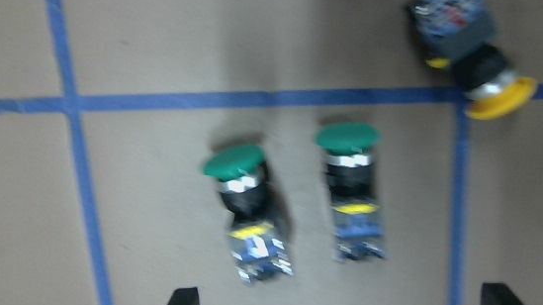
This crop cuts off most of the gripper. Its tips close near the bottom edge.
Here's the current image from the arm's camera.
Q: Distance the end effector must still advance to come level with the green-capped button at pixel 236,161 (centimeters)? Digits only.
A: 10.6
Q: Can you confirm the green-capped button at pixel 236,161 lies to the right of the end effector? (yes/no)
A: No
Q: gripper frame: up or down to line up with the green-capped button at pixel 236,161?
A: up
